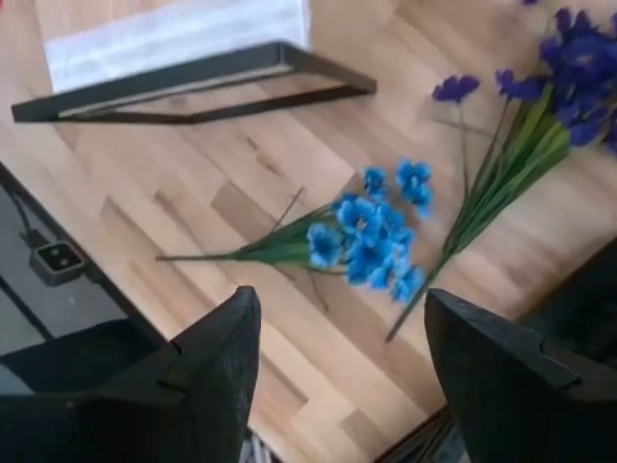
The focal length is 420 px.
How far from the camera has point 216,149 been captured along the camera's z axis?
16.65 inches

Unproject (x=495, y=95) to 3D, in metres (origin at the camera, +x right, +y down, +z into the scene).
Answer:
(0.140, -0.102, 0.310)

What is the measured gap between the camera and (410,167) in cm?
34.3

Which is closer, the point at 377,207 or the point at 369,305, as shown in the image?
the point at 377,207

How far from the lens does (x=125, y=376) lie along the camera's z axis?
0.063m

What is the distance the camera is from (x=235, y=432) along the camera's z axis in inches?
3.20

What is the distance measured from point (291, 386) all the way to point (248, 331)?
0.388 m

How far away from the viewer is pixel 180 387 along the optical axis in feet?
0.191

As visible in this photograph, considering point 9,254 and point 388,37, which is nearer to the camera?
point 388,37

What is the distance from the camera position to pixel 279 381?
45.3 cm

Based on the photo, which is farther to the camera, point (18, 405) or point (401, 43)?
point (401, 43)

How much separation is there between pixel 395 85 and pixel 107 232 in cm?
38.4

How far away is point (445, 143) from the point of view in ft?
1.090

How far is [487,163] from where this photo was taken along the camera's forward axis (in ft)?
1.042

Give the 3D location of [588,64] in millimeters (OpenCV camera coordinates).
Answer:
(172, -103, 253)

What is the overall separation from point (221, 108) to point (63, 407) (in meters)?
0.403

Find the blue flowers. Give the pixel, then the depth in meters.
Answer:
(373, 238), 0.296 meters
